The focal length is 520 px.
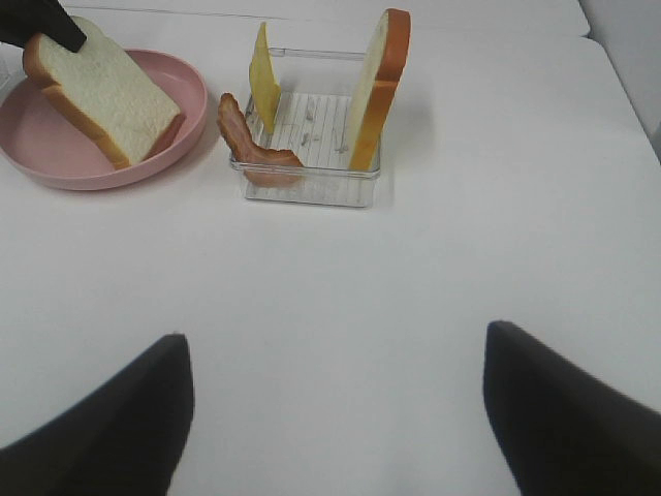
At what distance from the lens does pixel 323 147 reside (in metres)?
0.532

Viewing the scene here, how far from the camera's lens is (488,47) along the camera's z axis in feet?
2.157

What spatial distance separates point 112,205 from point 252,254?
0.475 feet

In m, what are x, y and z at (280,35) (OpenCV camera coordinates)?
(-0.064, -0.248, 0.666)

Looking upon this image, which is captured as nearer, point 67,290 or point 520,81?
point 67,290

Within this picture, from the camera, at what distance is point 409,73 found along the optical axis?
2.026 ft

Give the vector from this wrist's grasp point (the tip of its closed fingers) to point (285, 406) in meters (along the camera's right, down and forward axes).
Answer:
(-0.031, 0.090, 0.235)

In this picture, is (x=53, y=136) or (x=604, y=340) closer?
(x=604, y=340)

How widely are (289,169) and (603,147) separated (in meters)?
0.330

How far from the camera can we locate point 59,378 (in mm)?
368

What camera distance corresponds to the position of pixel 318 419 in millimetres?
350

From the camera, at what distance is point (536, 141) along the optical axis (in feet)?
1.778

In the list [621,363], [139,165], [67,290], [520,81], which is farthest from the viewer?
[520,81]

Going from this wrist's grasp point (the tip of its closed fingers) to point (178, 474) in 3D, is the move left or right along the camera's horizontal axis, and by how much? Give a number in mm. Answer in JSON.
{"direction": "left", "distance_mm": 96}

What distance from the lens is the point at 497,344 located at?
11.1 centimetres

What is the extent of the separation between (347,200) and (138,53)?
1.017ft

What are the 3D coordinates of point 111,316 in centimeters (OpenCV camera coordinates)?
(-16.9, 6.7, 40.0)

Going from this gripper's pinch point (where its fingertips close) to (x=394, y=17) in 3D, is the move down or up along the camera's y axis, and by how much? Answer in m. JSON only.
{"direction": "up", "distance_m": 0.203}

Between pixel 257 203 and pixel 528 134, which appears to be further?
pixel 528 134

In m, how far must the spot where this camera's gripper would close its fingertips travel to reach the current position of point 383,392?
0.259

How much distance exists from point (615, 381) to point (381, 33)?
12.72 inches

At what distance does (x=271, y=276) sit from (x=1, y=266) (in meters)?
0.222

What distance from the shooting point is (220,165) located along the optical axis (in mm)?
513

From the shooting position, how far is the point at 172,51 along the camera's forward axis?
640 millimetres

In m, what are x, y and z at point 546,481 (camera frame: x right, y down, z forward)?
(0.038, 0.045, 0.093)

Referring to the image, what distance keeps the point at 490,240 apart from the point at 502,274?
1.44 inches

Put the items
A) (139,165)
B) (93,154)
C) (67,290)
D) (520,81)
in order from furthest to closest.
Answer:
(520,81) → (93,154) → (139,165) → (67,290)
